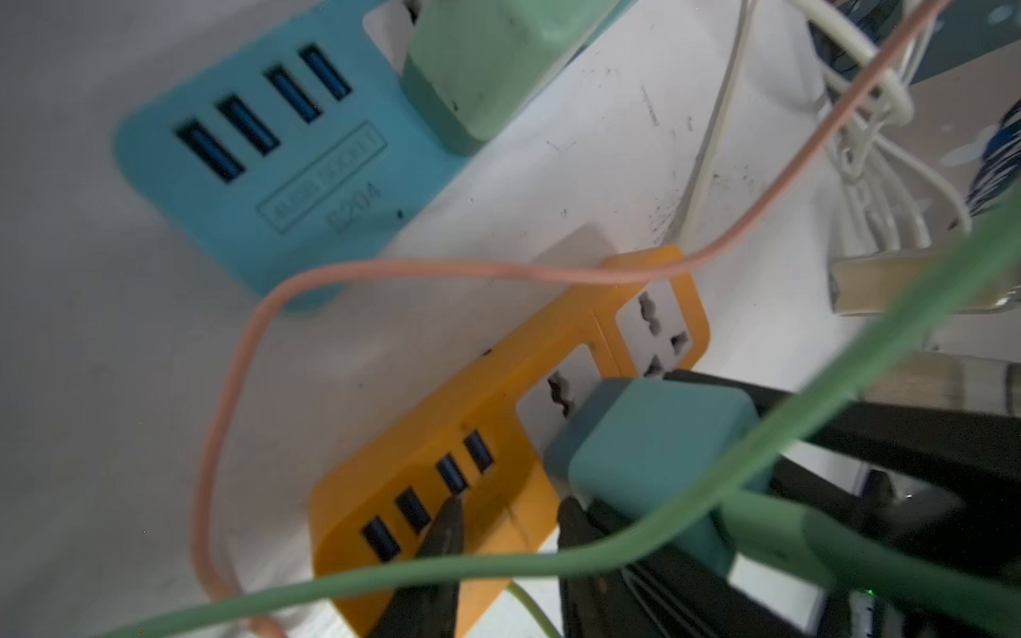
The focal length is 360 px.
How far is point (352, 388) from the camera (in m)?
0.115
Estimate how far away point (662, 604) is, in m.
0.069
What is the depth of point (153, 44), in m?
0.095
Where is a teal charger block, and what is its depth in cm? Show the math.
Position in the image: (289, 158)
Edge pixels: (179, 227), (404, 96)
Span in the image = √((404 - 179)² + (227 - 96)²) = 260 px
Real span ≈ 5.9 cm
Depth = focal length · real span / span in the image = 360 · 5.9 / 260 = 8.2 cm
